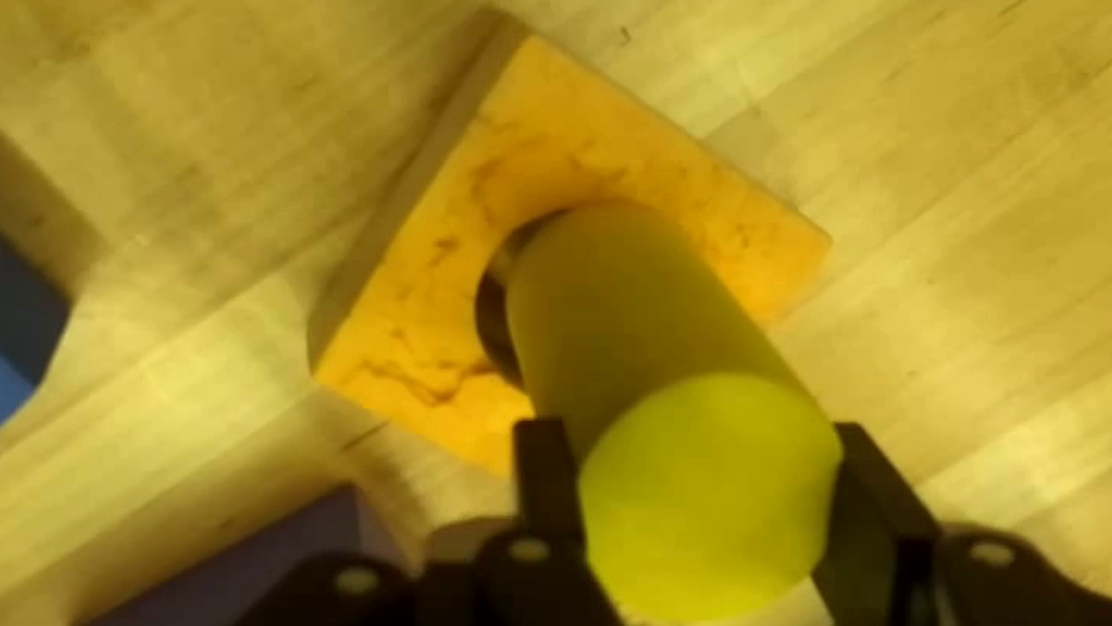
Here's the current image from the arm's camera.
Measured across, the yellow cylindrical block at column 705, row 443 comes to 31mm.
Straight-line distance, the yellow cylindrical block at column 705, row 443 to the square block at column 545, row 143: 73mm.
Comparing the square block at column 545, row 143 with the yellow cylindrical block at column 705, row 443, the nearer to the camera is the yellow cylindrical block.
